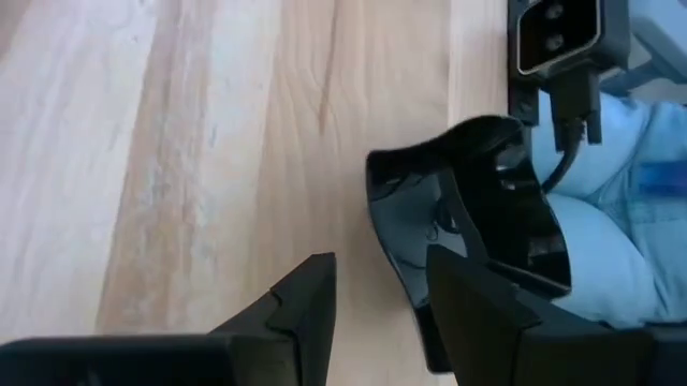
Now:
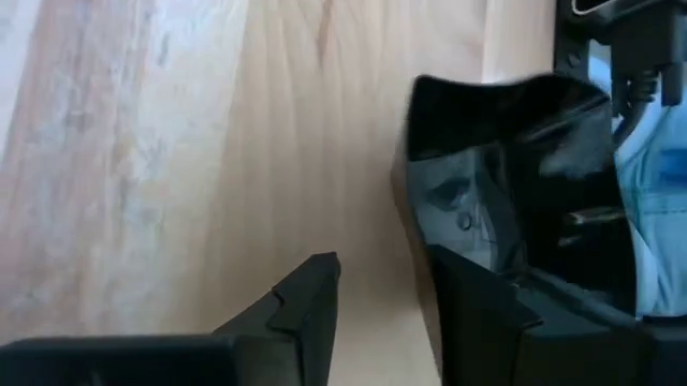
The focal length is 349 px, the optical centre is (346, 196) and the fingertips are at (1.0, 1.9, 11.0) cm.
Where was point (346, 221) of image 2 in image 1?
[346, 244]
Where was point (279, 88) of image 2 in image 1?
[292, 153]
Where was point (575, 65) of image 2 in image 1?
[527, 111]
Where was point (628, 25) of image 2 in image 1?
[559, 81]
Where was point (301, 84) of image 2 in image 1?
[307, 147]
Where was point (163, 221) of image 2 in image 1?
[217, 252]
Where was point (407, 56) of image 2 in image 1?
[387, 117]
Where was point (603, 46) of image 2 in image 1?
[546, 95]
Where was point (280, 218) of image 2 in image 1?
[298, 245]
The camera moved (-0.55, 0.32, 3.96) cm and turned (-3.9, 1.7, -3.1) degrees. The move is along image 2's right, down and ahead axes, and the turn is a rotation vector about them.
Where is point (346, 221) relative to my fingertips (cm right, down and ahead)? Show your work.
Same point in image 1: (346, 244)
Lens distortion: small
Corrected for the turn = (346, 244) rotated by (3.9, -1.7, 3.1) degrees = (334, 220)
Shift in x = 334 - 346 = -12 px
Pixels from centre = 334 - 346 = -12 px
Depth = (focal length * move right - pixels from centre * move ahead) / shift = (349 * (-0.55) - (-12) * 3.96) / (-12) = (-191.95 - (-47.52)) / (-12) = -144.43 / (-12) = 12.0 cm
Right of the camera = (x - centre x) * depth / focal length = (346 - 346) * 12.0 / 349 = 0.0 cm
Down from the camera = (y - centre y) * depth / focal length = (221 - 196) * 12.0 / 349 = 0.9 cm
Offset = (right, down, depth) - fingertips = (0.0, 0.9, 12.0) - (1.0, 1.9, 11.0) = (-1.0, -1.0, 1.0) cm
If I closed now, would that point be between the fingertips? maybe
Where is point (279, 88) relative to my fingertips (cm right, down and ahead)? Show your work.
Same point in image 1: (292, 153)
Lens distortion: small
Corrected for the turn = (292, 153) rotated by (3.9, -1.7, 3.1) degrees = (284, 125)
Shift in y = 125 - 88 = 37 px
Pixels from centre = 125 - 196 = -71 px
Depth = (focal length * move down - pixels from centre * move ahead) / shift = (349 * 0.32 - (-71) * 3.96) / 37 = (111.68 - (-281.16)) / 37 = 392.84 / 37 = 10.6 cm
Right of the camera = (x - centre x) * depth / focal length = (279 - 346) * 10.6 / 349 = -2.0 cm
Down from the camera = (y - centre y) * depth / focal length = (88 - 196) * 10.6 / 349 = -3.3 cm
Offset = (right, down, depth) - fingertips = (-2.0, -3.3, 10.6) - (1.0, 1.9, 11.0) = (-3.0, -5.2, -0.4) cm
If I closed now, would that point be between the fingertips? no
